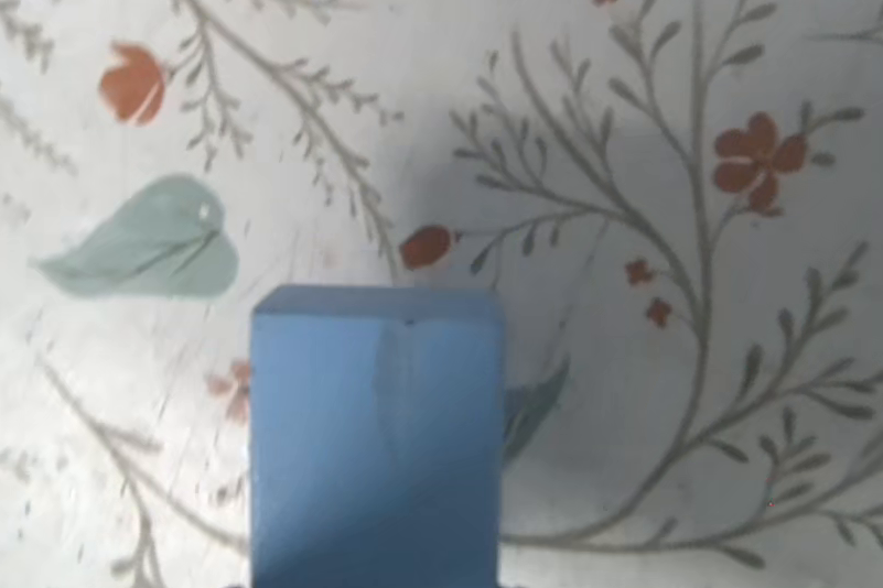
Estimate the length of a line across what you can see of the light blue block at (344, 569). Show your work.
True span ≈ 2.6 cm
Edge pixels: (252, 569), (496, 569)
Span in the image = 496 - 252 = 244 px
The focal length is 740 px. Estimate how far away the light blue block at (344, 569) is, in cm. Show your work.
Depth = focal length * true span / span in the image = 740 * 2.6 / 244 = 7.9 cm
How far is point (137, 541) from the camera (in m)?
0.131
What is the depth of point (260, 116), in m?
0.119
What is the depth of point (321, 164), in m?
0.119
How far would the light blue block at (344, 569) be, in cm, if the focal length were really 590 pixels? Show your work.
Depth = focal length * true span / span in the image = 590 * 2.6 / 244 = 6.3 cm
